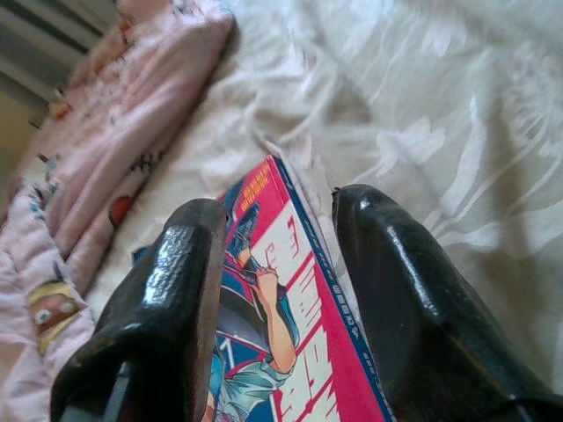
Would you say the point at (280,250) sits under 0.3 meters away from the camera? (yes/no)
Yes.

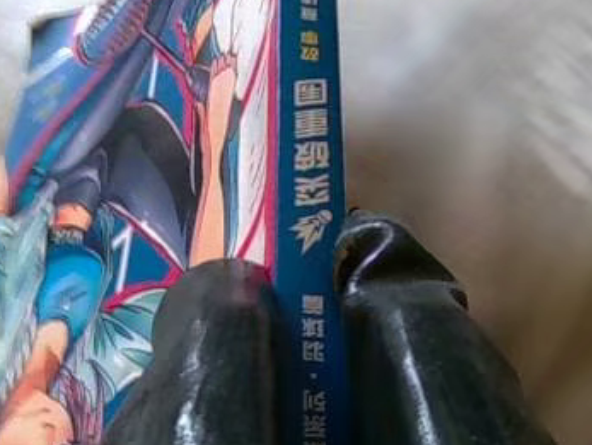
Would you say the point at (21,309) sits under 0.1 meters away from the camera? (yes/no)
No.

